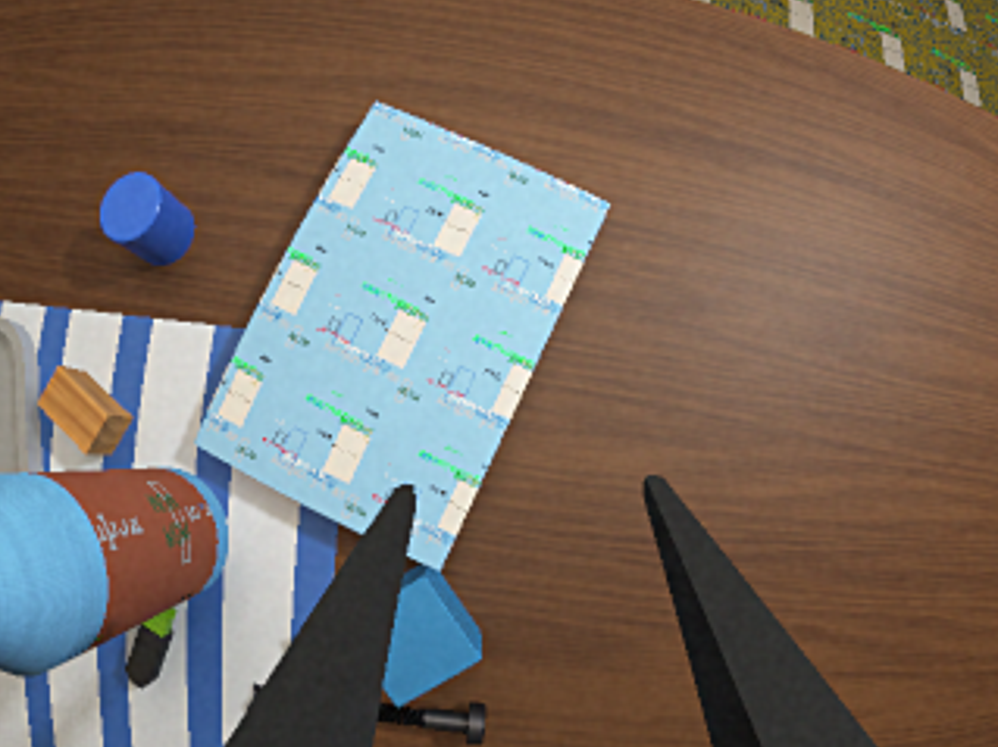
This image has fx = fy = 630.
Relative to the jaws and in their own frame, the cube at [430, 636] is 0.041 m left, 0.139 m down and 0.109 m forward.
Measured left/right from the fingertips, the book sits 0.056 m left.
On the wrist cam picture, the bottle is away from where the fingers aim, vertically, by 0.050 m down.
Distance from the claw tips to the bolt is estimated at 0.232 m.
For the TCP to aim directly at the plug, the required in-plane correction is 0.192 m left and 0.167 m down.
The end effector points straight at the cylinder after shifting 0.182 m left and 0.033 m up.
